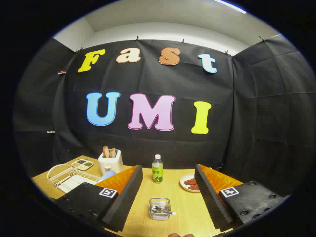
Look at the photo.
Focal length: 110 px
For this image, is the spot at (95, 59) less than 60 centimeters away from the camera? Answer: No.
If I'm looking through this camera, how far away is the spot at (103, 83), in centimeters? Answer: 79.3 centimeters.
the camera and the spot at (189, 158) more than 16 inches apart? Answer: Yes.
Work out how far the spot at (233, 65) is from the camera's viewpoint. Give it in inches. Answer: 32.6 inches.
